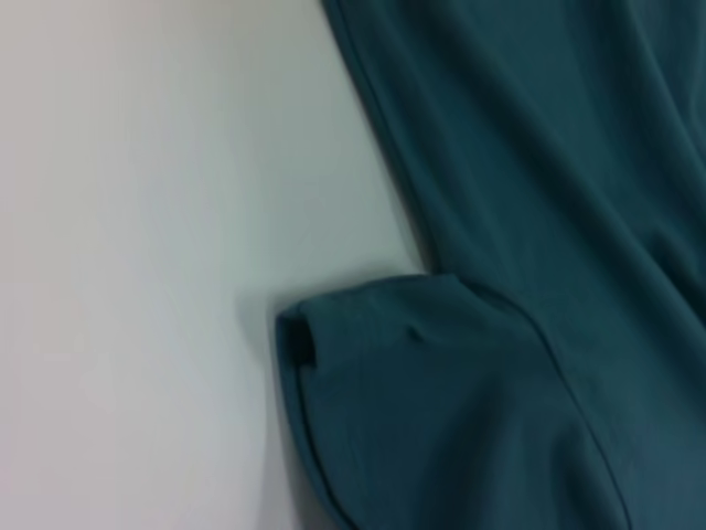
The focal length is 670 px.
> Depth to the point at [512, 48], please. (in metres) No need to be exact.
around 0.26 metres
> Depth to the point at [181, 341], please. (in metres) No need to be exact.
around 0.17 metres
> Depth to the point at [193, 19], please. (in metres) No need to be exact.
around 0.19 metres
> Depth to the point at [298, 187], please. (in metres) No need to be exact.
around 0.20 metres
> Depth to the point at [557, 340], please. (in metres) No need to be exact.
around 0.24 metres
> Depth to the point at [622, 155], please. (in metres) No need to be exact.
around 0.29 metres
